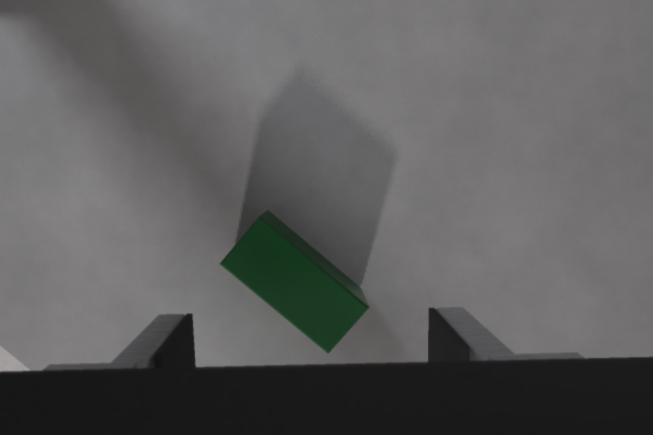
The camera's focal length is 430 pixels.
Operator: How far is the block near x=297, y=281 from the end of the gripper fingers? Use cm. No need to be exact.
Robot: 7
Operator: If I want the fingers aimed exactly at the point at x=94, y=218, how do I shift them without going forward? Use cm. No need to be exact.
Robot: left 12 / up 3
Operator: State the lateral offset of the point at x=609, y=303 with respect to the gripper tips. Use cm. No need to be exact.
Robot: right 17
